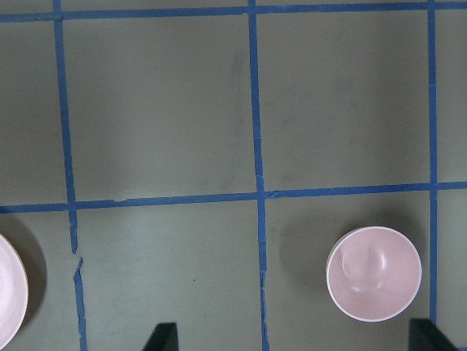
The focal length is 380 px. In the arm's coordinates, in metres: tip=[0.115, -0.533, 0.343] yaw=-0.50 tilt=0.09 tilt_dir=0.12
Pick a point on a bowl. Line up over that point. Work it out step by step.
Bowl: at (374, 269)
Where the gripper would land: (256, 222)
Offset right in the image ≈ 0.159 m
Offset up in the image ≈ -0.069 m
Image right, in the arm's axes = (cos(yaw), sin(yaw)) = (cos(-0.50), sin(-0.50)) = (0.878, -0.479)
Image up, in the arm's axes = (-sin(yaw), cos(yaw)) = (0.479, 0.878)
Move = offset right · image right + offset up · image up = 0.159 · (0.878, -0.479) + (-0.069) · (0.479, 0.878) = (0.107, -0.137) m
New position = tip + move = (0.115, -0.533) + (0.107, -0.137) = (0.222, -0.670) m
Distance to move = √(0.107² + (-0.137)²) = 0.174 m
Lined up before moving (within 0.02 m)? 0.174 ≥ 0.02, so no
